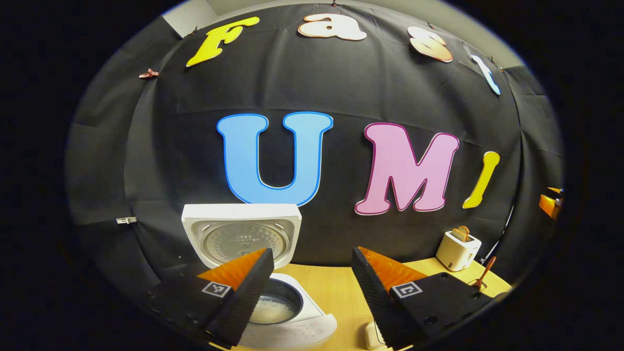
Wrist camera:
Tell me the distance from the camera to the spot at pixel (418, 243). Answer in a sentence. The camera sees the spot at pixel (418, 243) at a depth of 52.4 cm.
How far off is the spot at pixel (406, 65) from the spot at pixel (318, 197)? Answer in a sentence. The Euclidean distance from the spot at pixel (318, 197) to the spot at pixel (406, 65) measures 57.6 cm.
Which is the closer of the two, the spot at pixel (391, 278) or the spot at pixel (318, 197)? Answer in a sentence. Between the spot at pixel (391, 278) and the spot at pixel (318, 197), the one more in the foreground is the spot at pixel (391, 278).
So how far away from us is the spot at pixel (406, 65) in this picture? Answer in a sentence. Relative to the camera, the spot at pixel (406, 65) sits at a depth of 36.8 cm.
What is the depth value of the spot at pixel (219, 116)? Answer in a sentence. The camera is separated from the spot at pixel (219, 116) by 42.7 cm.
What's the depth of the spot at pixel (236, 98) in this frame? Answer in a sentence. Seen from the camera, the spot at pixel (236, 98) lies at a depth of 41.4 cm.
